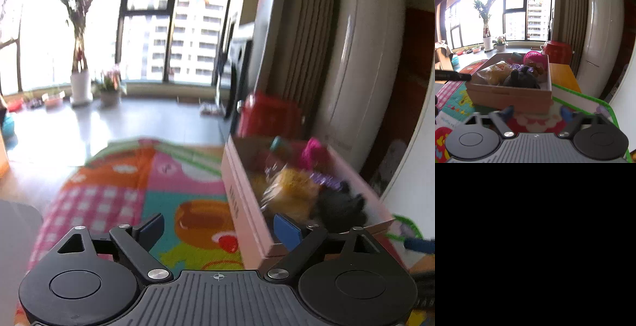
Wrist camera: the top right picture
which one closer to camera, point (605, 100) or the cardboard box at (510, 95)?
The cardboard box at (510, 95)
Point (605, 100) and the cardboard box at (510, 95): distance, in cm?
105.6 cm
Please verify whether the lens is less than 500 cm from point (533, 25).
Yes
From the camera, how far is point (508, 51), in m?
2.181 m
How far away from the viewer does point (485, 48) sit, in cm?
220.2 cm
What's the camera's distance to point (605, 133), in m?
0.047 m
